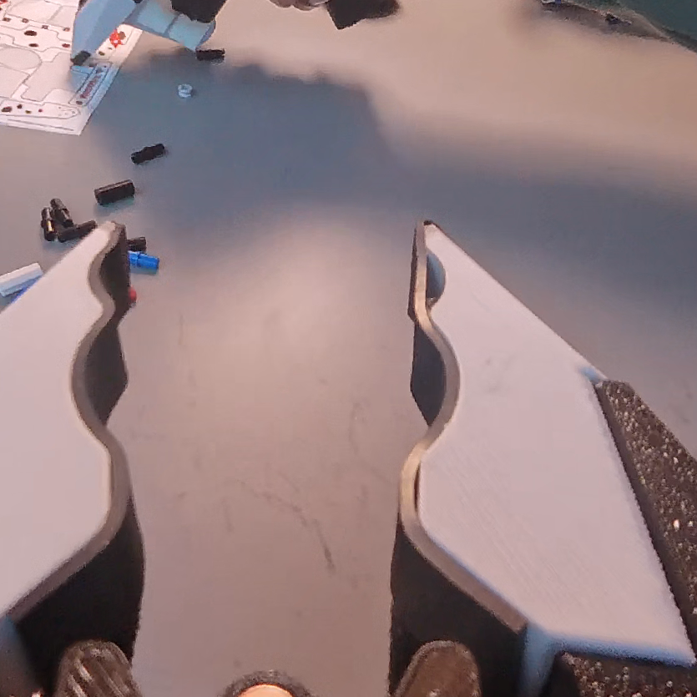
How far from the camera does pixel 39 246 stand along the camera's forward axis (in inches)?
10.09

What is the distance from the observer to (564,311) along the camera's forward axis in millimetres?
277

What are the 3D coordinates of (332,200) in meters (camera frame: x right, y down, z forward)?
(-0.008, -0.069, 0.302)

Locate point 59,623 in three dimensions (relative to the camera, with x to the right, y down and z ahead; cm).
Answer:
(-2.8, 2.6, 6.5)

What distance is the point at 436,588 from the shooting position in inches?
2.96

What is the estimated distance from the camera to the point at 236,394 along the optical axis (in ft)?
0.746

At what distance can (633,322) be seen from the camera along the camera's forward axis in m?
0.280

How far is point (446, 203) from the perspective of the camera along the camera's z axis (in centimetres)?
31.3

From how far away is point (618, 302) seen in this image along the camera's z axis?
28.7 centimetres

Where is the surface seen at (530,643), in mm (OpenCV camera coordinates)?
(17, 27, 67)

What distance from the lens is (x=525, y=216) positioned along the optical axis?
31.6cm

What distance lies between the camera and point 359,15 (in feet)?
1.266
